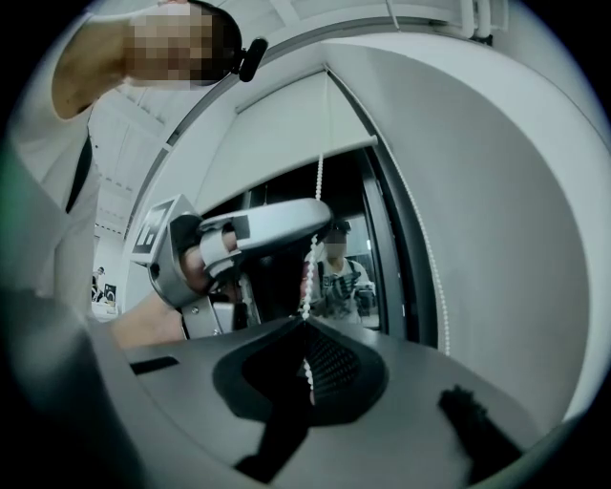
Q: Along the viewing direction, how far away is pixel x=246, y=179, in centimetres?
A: I'd say 43.3 centimetres.
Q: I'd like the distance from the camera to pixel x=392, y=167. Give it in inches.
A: Approximately 10.8 inches.
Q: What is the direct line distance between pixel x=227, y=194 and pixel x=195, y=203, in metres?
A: Roughly 0.266 metres in a straight line.
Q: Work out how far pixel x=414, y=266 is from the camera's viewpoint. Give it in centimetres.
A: It's roughly 21.1 centimetres from the lens.
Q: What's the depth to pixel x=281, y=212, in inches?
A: I'd estimate 4.1 inches.
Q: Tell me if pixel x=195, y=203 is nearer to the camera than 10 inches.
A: No
